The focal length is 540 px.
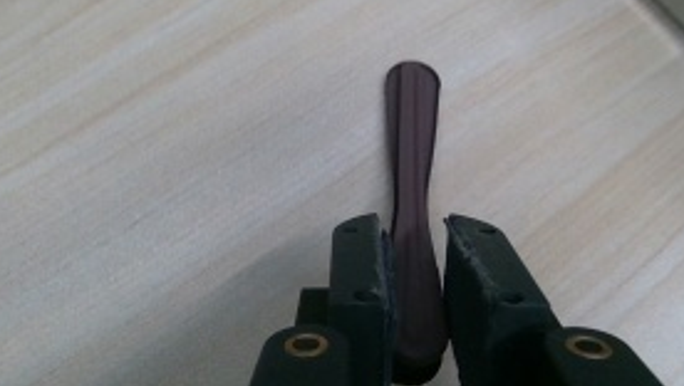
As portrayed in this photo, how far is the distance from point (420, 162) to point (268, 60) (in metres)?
0.050

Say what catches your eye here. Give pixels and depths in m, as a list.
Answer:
- slim dark maroon plastic stick (412, 142): 0.127 m

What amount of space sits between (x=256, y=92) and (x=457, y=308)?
77 mm

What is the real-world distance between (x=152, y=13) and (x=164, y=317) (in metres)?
0.079

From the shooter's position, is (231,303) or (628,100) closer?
(231,303)

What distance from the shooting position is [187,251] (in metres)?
0.123

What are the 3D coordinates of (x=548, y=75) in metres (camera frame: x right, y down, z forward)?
(0.055, -0.031, 0.144)

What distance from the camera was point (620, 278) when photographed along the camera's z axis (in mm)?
125

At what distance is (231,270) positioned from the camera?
12.2 centimetres

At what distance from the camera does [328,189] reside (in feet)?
0.426

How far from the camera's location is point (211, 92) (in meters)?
0.138

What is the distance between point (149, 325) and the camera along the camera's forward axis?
0.117 meters

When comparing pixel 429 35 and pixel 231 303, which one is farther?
pixel 429 35

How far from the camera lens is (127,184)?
129 millimetres

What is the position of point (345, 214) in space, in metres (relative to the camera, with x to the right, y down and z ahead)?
(0.001, 0.005, 0.128)

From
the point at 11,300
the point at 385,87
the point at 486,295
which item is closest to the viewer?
the point at 486,295

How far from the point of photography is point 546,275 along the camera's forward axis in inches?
4.89

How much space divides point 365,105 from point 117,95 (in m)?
0.061
